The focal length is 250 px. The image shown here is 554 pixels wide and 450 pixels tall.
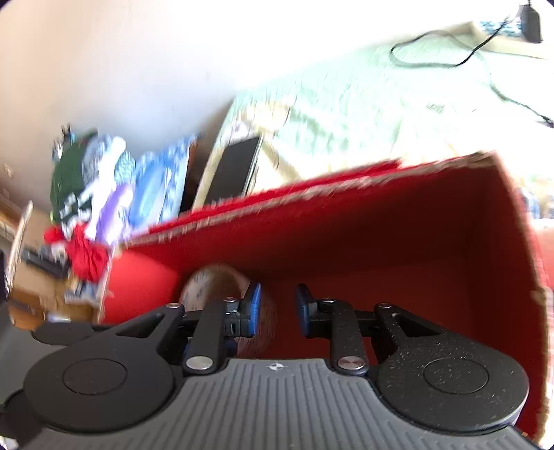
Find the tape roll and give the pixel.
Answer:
(215, 284)

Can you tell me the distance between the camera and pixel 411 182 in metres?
0.115

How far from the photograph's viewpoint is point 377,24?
34.5 cm

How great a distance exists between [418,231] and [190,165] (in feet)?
1.639

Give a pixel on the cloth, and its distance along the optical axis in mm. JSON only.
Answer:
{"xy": [364, 97], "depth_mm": 331}

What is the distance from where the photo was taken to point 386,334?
0.069m

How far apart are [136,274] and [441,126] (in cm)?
37.5

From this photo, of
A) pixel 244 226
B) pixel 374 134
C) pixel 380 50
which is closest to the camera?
pixel 244 226

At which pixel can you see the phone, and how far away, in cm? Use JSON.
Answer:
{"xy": [235, 170], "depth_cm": 36.9}

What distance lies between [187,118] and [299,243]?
58.1 cm

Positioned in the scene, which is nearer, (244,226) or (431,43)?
(244,226)

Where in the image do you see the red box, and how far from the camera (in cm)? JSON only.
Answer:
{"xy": [381, 225], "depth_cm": 15.5}

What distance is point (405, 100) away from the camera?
29.2 cm

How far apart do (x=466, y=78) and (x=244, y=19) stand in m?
0.400

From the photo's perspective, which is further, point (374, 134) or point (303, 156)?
point (303, 156)

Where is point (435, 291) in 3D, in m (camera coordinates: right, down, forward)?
(0.131, 0.055, 0.181)

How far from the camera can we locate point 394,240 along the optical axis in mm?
171

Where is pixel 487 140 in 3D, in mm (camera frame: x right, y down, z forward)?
(234, -94, 207)

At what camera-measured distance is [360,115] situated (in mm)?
318

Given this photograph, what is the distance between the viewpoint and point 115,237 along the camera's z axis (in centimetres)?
46.7

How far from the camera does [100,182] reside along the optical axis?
0.521 m
